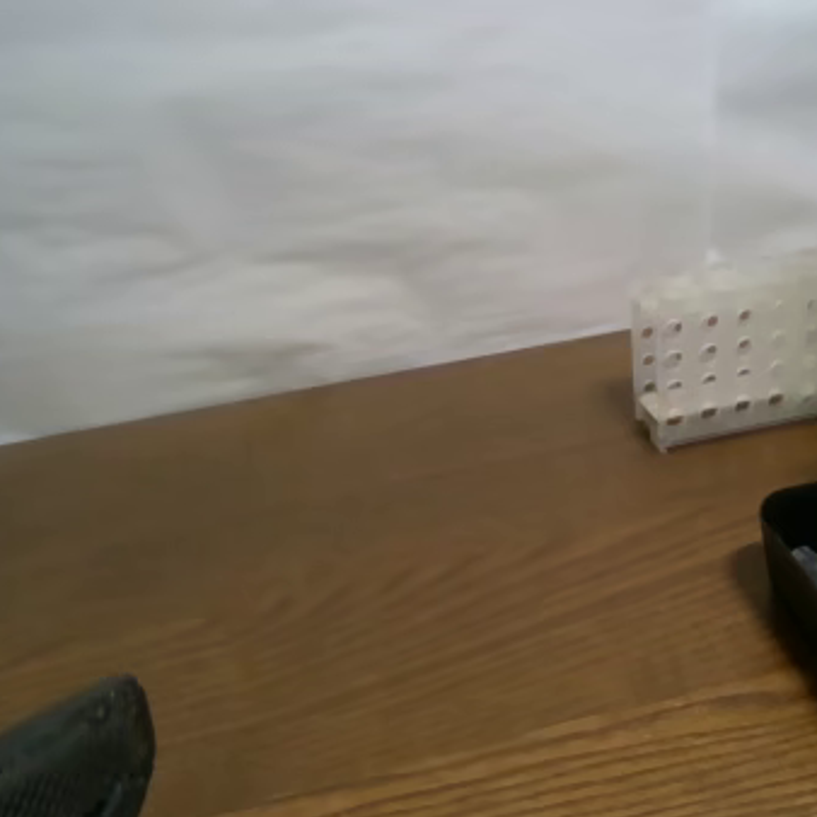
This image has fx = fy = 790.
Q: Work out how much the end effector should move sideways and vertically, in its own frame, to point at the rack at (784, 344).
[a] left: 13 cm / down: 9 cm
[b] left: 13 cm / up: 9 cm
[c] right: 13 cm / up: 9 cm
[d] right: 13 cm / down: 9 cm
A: [d]
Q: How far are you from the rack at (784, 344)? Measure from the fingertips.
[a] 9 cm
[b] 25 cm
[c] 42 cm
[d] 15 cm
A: [c]
